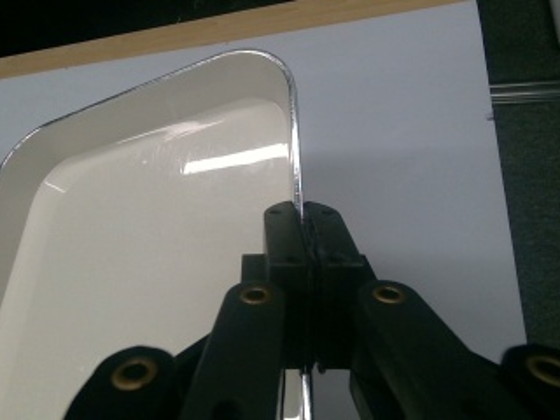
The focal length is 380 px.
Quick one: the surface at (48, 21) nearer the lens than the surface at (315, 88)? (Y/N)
N
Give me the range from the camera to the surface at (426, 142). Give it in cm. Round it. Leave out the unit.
21
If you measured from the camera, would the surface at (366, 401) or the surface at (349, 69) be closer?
surface at (366, 401)
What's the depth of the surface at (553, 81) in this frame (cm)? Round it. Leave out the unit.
109
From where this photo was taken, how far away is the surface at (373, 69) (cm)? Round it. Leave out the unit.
26
